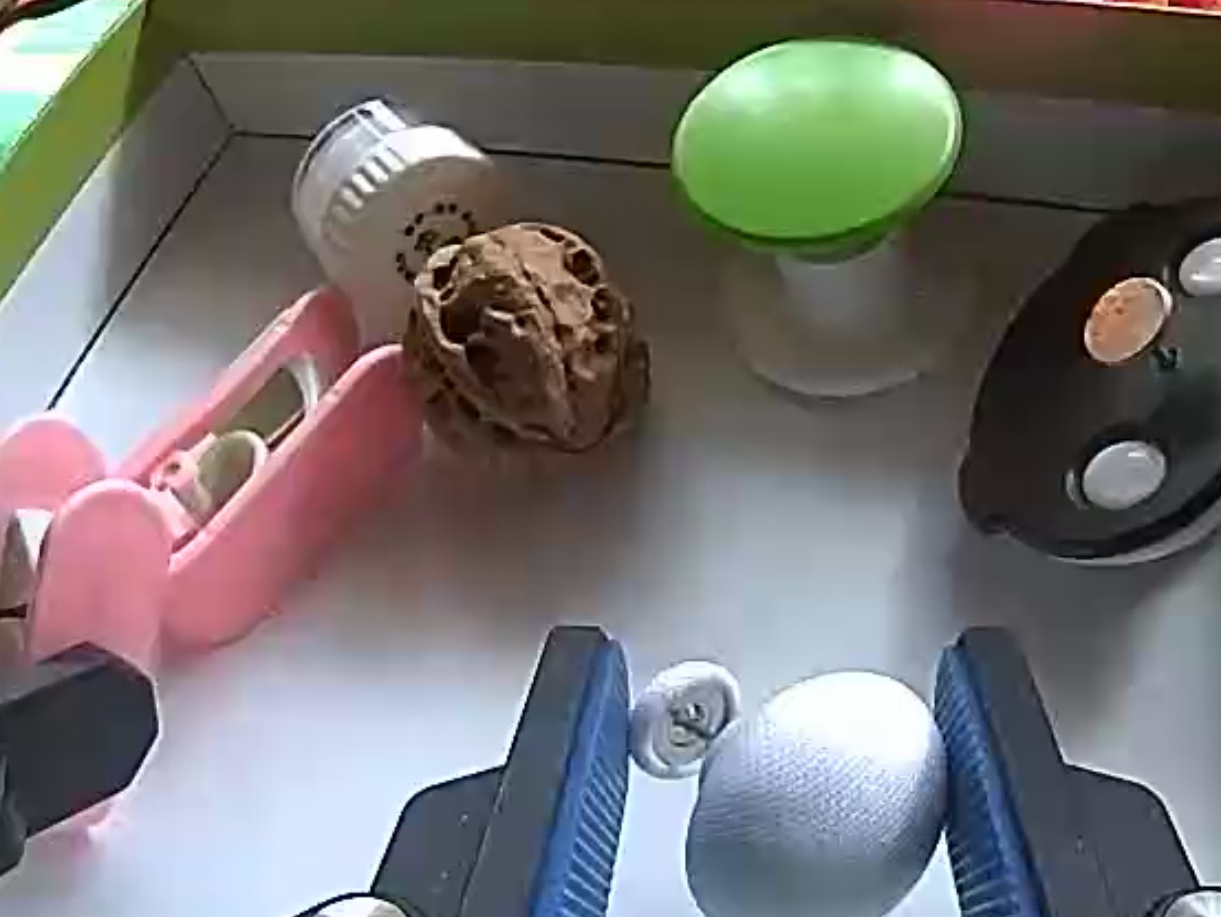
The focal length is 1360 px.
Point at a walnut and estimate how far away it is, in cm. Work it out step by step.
Pixel: (525, 349)
Edges: (480, 235), (563, 451)
Size in pixels = sqrt((563 - 480)^2 + (451 - 235)^2) = 231 px
True size: about 2.7 cm
Distance = focal length * true size / size in pixels = 1360 * 2.7 / 231 = 15.9 cm
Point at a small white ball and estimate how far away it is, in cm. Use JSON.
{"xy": [818, 805], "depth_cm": 10.2}
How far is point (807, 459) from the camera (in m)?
0.161
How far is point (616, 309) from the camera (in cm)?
15.9
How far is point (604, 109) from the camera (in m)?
0.189
